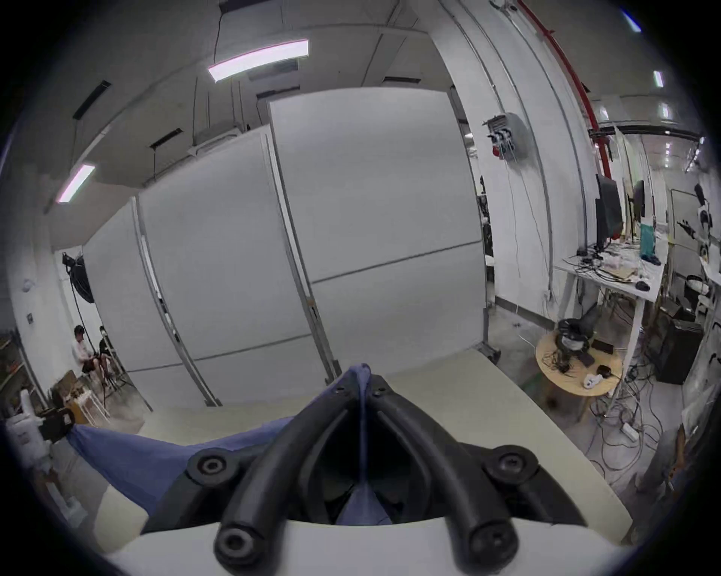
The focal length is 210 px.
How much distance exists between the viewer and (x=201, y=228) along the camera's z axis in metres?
0.987

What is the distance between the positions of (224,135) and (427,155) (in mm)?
3698

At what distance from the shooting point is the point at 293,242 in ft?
3.664

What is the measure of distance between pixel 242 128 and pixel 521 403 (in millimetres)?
4871

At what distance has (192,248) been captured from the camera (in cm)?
100.4

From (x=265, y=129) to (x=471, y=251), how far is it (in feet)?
4.931

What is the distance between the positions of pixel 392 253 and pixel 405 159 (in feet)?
1.859

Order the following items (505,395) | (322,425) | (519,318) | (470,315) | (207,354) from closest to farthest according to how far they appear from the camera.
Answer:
(322,425) → (505,395) → (207,354) → (470,315) → (519,318)

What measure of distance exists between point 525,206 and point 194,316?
8.618ft

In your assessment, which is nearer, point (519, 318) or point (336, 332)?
point (336, 332)

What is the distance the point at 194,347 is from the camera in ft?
3.752

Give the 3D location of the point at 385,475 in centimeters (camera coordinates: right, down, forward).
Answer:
(1.1, 8.4, 7.1)

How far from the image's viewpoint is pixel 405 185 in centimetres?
112.0

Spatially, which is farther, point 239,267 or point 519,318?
point 519,318

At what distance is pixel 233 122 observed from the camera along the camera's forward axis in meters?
2.629

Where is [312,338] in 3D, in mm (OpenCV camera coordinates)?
(-291, 307, 1274)

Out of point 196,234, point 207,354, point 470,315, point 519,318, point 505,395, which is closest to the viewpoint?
point 505,395

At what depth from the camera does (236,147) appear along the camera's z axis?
0.908 meters

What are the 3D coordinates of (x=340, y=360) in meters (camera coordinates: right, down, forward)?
(-0.129, 0.465, 1.314)

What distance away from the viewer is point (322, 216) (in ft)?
3.557

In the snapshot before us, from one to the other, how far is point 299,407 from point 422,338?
898 millimetres

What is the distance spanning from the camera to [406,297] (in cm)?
128.8

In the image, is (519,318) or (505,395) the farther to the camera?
(519,318)
